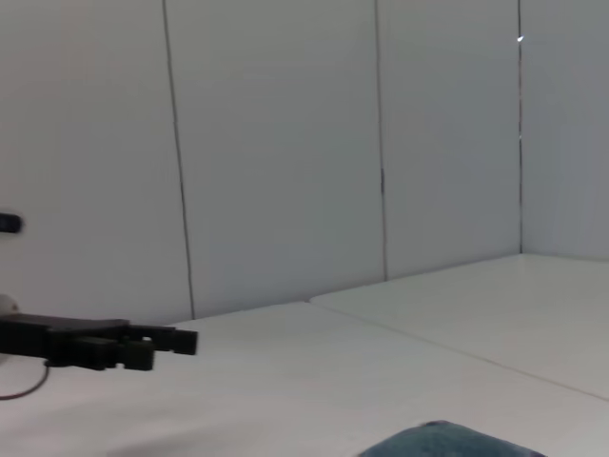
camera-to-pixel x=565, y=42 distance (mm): 1145
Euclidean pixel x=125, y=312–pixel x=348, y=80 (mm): 540
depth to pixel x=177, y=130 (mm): 877
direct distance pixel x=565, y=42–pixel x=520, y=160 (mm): 251
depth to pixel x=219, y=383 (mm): 643
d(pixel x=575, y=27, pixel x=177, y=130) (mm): 794
